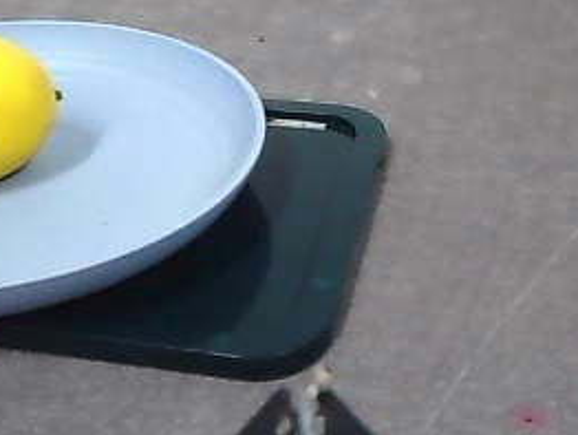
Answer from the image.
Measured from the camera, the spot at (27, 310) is 31.3 cm away.
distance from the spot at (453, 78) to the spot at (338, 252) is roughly 15.7 cm
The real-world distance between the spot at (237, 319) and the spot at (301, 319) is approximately 2.0 cm.
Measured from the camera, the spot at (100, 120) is 40.7 cm away.
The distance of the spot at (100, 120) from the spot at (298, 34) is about 13.6 cm.
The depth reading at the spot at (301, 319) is 30.9 cm.
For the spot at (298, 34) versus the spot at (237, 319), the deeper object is the spot at (298, 34).
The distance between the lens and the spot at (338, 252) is 33.7 cm.
